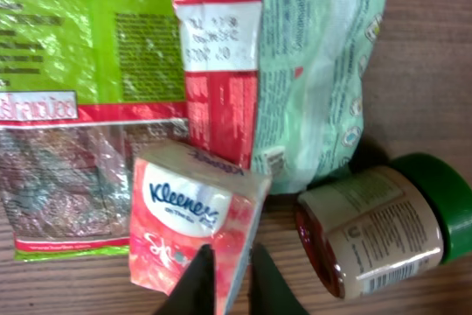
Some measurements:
(1) Which way should I jog the tool to line it up with the pale green pack located at column 319, row 33, left or right?
Solution: right
(2) In the wrist camera, up or down from the end effector centerline, how far is the pale green pack located at column 319, row 33, in mm?
Solution: 67 millimeters up
(3) Along the line the hand is pointing, how far ahead of the fingertips does the pale green pack located at column 319, row 33 lie, in mm?
Solution: 63 millimeters
